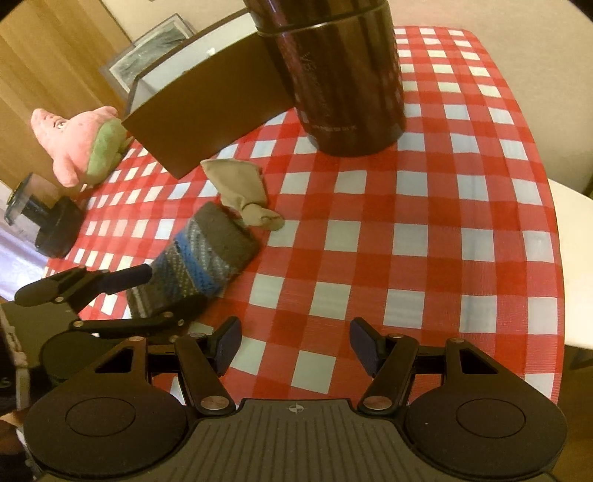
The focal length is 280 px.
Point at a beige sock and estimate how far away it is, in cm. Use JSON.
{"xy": [237, 181], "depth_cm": 25.2}
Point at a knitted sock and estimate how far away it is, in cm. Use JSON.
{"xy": [211, 250], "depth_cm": 23.8}
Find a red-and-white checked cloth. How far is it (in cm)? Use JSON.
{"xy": [431, 238], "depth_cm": 19.7}
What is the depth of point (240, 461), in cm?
4.3
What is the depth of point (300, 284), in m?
0.220
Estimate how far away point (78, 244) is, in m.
0.395
